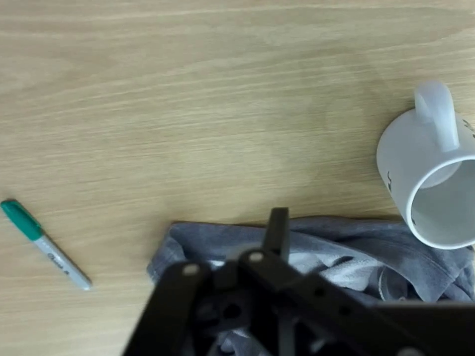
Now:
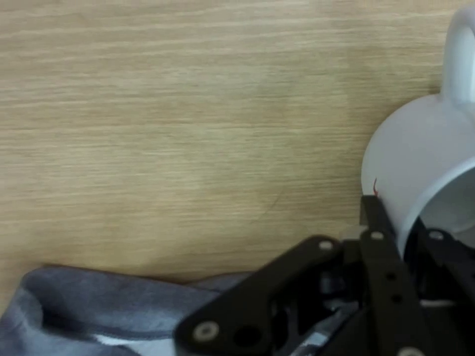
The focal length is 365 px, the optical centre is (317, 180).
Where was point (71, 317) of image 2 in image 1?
[197, 251]
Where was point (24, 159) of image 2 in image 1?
[160, 159]
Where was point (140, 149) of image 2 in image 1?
[233, 149]
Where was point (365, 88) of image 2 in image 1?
[373, 104]
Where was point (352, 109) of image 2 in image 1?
[365, 117]
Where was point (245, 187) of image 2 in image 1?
[299, 167]
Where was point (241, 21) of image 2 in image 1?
[295, 70]
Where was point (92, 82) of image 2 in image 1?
[203, 112]
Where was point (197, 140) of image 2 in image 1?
[269, 141]
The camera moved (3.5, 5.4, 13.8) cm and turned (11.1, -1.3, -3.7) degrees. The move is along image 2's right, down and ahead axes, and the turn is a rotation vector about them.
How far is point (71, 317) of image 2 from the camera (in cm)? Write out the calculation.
In image 1: (197, 251)
Lens distortion: small
Without the rotation = (197, 251) rotated by (-11.1, 1.3, 3.7) degrees = (193, 319)
Parallax in x = 193 − 71 = 122 px
Pixels from centre = 193 − 317 = -124 px
Depth = (focal length × move right − pixels from centre × move ahead) / parallax = (365 × 3.5 − (-124) × 13.8) / 122 = (1277.5 − (-1711.2)) / 122 = 2988.7 / 122 = 24.5 cm
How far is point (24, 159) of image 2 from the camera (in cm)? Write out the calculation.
In image 1: (160, 159)
Lens distortion: small
Without the rotation = (160, 159) rotated by (-11.1, 1.3, 3.7) degrees = (168, 220)
Parallax in x = 168 − 24 = 144 px
Pixels from centre = 168 − 317 = -149 px
Depth = (focal length × move right − pixels from centre × move ahead) / parallax = (365 × 3.5 − (-149) × 13.8) / 144 = (1277.5 − (-2056.2)) / 144 = 3333.7 / 144 = 23.2 cm
